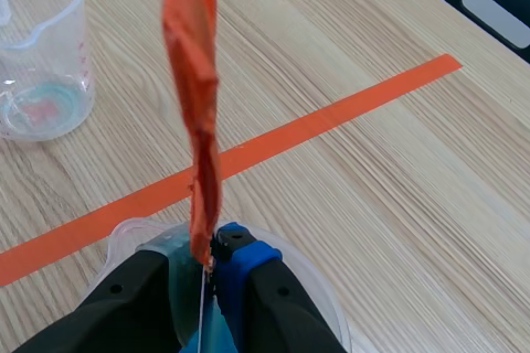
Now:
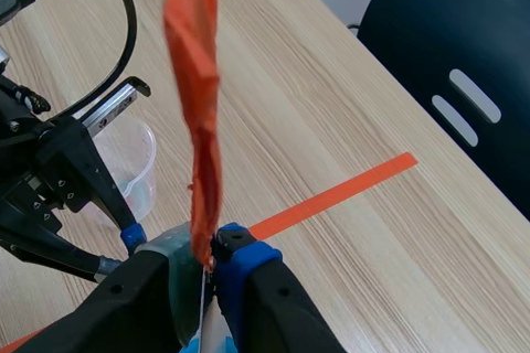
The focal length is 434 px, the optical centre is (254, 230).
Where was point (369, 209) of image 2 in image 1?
[410, 118]
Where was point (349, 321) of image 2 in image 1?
[412, 269]
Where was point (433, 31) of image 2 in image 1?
out of view
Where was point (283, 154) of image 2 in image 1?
[281, 54]
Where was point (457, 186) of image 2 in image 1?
[519, 93]
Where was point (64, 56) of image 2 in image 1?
out of view
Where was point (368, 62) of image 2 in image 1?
out of view
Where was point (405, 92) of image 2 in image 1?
out of view
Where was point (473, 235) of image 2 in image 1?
out of view
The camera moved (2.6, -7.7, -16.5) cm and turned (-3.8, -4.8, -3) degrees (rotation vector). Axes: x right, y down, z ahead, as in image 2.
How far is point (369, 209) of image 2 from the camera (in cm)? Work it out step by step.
Match in image 1: (410, 118)
Lens distortion: small
Without the rotation = (410, 118) rotated by (3.8, 4.8, 3) degrees = (463, 92)
Disparity in y = 92 - 209 = -117 px
Pixels from centre = 92 - 230 = -138 px
Depth = (focal length * move down - pixels from centre * move ahead) / disparity = (434 * (-7.7) - (-138) * (-16.5)) / (-117) = (-3341.8 - 2277) / (-117) = -5618.8 / (-117) = 48.0 cm
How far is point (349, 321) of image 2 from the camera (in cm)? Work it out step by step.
Match in image 1: (412, 269)
Lens distortion: small
Without the rotation = (412, 269) rotated by (3.8, 4.8, 3) degrees = (452, 250)
Disparity in x = 452 - 349 = 103 px
Pixels from centre = 452 - 254 = 198 px
Depth = (focal length * move right - pixels from centre * move ahead) / disparity = (434 * 2.6 - 198 * (-16.5)) / 103 = (1128.4 - (-3267)) / 103 = 4395.4 / 103 = 42.7 cm
